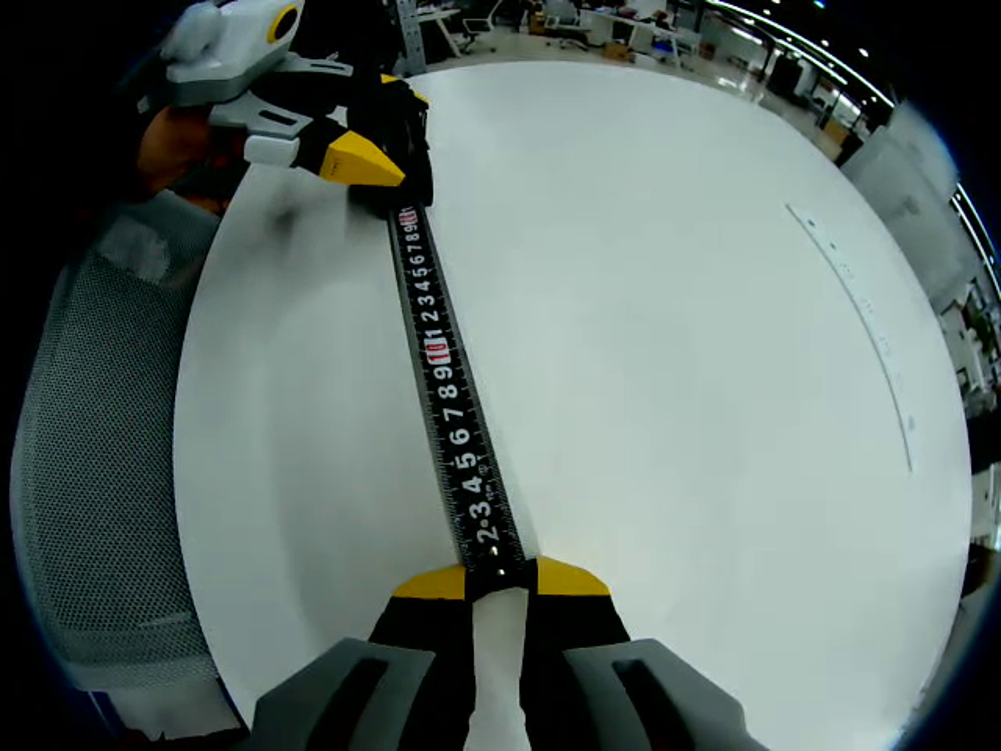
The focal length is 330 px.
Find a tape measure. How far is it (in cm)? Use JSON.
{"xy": [474, 496], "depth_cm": 11.3}
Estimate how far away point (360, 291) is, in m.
0.169
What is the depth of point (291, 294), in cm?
17.1
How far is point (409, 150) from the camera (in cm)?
15.3
